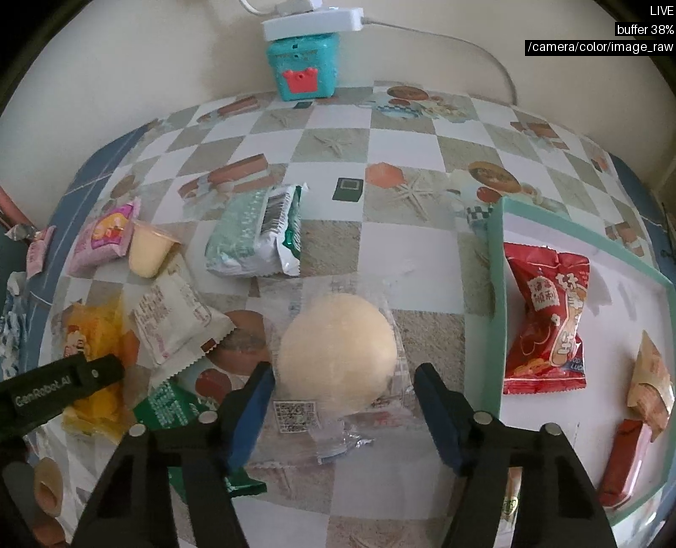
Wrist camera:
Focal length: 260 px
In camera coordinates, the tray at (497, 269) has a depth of 0.129 m.
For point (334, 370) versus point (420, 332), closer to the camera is point (334, 370).
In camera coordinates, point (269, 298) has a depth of 0.151 m.
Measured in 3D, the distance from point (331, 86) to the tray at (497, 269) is 0.283 m.
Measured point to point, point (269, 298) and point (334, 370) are 0.072 m apart.
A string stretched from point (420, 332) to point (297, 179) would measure 0.147 m.
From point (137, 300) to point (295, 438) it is 0.160 m.
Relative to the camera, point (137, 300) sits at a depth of 0.158 m.
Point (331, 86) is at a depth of 0.238 m.
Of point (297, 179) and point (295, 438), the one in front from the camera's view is point (295, 438).
